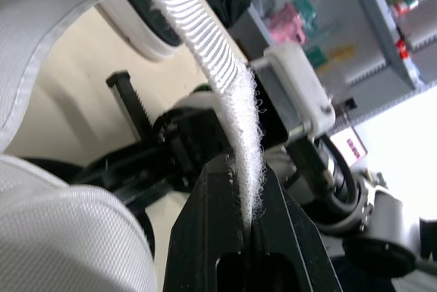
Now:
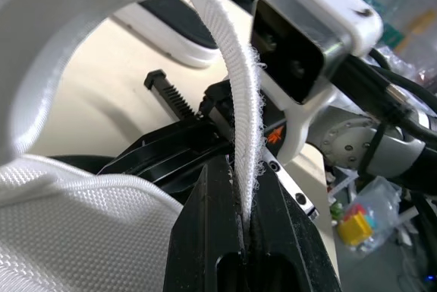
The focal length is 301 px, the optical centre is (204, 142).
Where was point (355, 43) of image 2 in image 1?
[313, 130]
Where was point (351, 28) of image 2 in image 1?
[313, 118]
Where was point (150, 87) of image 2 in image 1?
[112, 85]
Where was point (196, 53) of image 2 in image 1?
[155, 46]
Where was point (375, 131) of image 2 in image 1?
[295, 169]
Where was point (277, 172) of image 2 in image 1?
hidden
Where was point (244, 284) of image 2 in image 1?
on the gripper
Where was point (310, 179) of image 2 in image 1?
hidden
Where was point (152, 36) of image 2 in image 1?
[115, 16]
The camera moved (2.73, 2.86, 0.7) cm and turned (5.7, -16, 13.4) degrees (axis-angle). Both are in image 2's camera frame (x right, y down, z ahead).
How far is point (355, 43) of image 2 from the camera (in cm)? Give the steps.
Same point in image 1: (313, 130)
Lens distortion: small
With the camera's turn undone = (313, 130) rotated by (-5.7, 16, -13.4) degrees = (417, 121)
Shift in y = 121 - 43 = 78 px
Pixels from centre = 121 - 142 = -21 px
Depth = (focal length · move down - pixels from centre · move ahead) / shift = (301 · 2.86 - (-21) · 0.7) / 78 = (860.86 - (-14.7)) / 78 = 875.56 / 78 = 11.2 cm
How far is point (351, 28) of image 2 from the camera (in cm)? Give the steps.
Same point in image 1: (313, 118)
Lens distortion: small
With the camera's turn undone = (313, 118) rotated by (-5.7, 16, -13.4) degrees = (413, 107)
Shift in y = 107 - 28 = 79 px
Pixels from centre = 107 - 142 = -35 px
Depth = (focal length · move down - pixels from centre · move ahead) / shift = (301 · 2.86 - (-35) · 0.7) / 79 = (860.86 - (-24.5)) / 79 = 885.36 / 79 = 11.2 cm
